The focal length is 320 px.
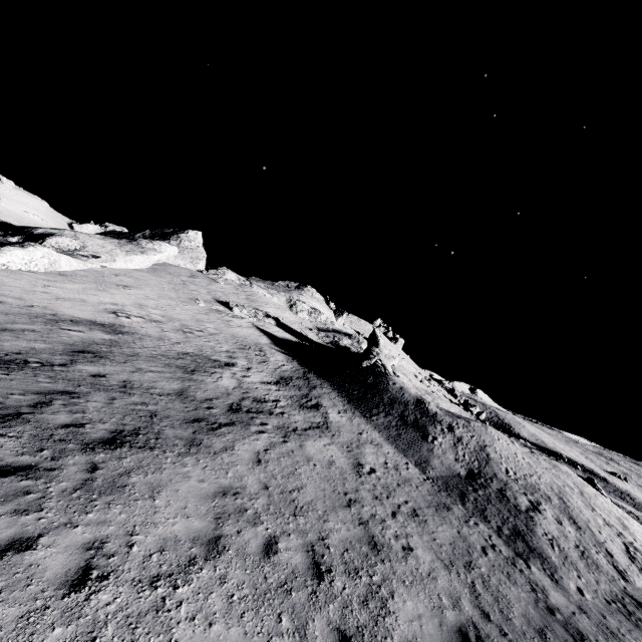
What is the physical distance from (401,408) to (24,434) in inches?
726

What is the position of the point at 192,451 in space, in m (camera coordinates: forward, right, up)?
(9.12, -3.66, -3.72)

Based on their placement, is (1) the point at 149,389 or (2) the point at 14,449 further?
(1) the point at 149,389

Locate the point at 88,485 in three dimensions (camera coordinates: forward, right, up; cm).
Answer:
(629, -455, -321)

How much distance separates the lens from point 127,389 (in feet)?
38.0

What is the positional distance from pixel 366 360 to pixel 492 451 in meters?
11.2

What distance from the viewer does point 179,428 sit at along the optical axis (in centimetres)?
1020

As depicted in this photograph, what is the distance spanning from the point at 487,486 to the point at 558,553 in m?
3.72

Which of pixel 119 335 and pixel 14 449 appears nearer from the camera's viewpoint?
pixel 14 449

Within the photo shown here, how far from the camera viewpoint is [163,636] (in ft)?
13.8

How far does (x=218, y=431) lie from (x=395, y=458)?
27.8 feet

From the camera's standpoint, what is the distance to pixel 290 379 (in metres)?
21.6

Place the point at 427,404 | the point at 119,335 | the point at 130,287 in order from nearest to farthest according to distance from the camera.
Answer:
the point at 119,335
the point at 427,404
the point at 130,287

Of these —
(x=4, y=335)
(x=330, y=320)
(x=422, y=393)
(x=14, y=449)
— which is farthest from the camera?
(x=330, y=320)

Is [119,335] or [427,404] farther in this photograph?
[427,404]

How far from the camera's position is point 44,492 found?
225 inches

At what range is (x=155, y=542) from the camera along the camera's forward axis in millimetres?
5598

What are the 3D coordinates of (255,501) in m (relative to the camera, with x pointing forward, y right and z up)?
(8.00, -1.64, -4.49)

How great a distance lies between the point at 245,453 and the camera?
10.2 metres

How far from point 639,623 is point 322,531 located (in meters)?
10.0

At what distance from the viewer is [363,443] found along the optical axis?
15211 millimetres

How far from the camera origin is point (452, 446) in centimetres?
1769

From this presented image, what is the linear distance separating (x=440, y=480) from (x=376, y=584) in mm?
8865
